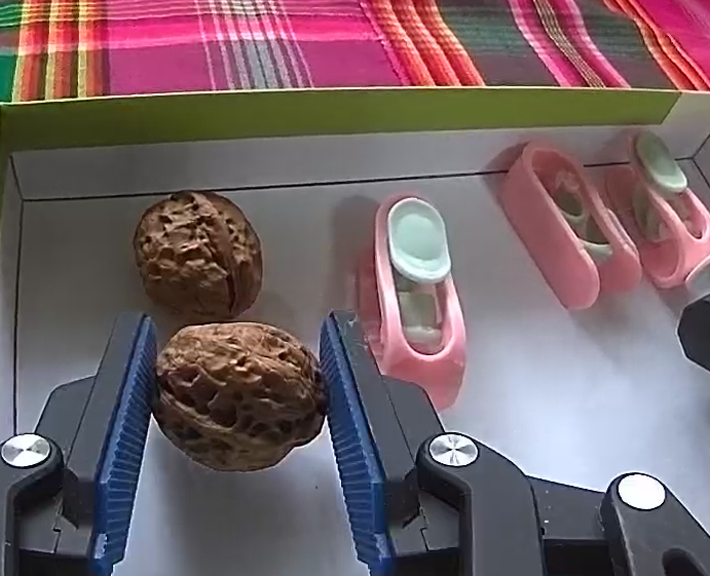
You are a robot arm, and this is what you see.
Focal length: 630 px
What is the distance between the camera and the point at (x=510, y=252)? 7.0 in, roughly.
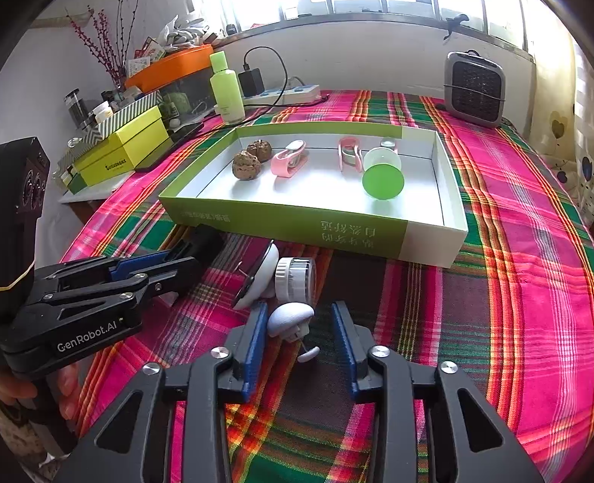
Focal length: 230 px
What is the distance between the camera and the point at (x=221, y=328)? 5.2 in, roughly.
